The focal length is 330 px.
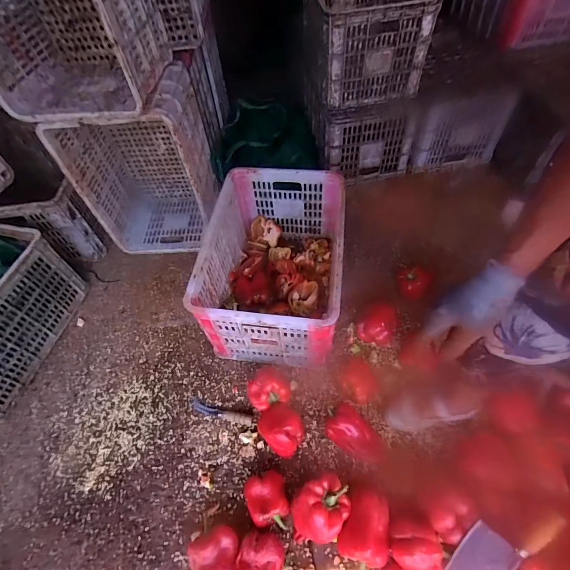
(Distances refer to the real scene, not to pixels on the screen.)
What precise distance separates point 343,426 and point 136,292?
2.717ft

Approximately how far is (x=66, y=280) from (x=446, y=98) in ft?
4.917

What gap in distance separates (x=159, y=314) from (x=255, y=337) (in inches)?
17.32

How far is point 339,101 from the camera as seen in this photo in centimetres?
119.7

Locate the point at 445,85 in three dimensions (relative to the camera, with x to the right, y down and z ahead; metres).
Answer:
(0.618, -0.768, 1.266)

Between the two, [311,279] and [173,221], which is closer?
[311,279]

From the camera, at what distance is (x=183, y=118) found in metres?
0.953

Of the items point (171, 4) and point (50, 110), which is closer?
point (50, 110)

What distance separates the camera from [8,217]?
1.019 m

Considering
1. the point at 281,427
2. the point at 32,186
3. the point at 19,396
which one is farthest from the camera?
the point at 32,186

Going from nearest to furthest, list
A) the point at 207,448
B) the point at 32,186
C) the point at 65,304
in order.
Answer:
1. the point at 207,448
2. the point at 65,304
3. the point at 32,186

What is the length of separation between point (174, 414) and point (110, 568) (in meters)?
0.337

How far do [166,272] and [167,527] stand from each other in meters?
0.765

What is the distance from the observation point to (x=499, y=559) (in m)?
0.596

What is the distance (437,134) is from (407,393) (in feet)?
3.360

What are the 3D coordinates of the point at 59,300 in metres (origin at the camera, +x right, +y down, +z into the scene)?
(-0.721, 0.048, 1.047)

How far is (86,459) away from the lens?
86.0 cm

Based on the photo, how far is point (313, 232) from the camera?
3.942 ft

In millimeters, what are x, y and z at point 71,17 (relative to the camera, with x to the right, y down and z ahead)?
(-567, -710, 871)

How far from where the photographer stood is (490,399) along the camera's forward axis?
33.51 inches

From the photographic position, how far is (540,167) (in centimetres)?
123.4

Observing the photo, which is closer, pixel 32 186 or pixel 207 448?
pixel 207 448

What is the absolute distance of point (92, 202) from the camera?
1059 mm
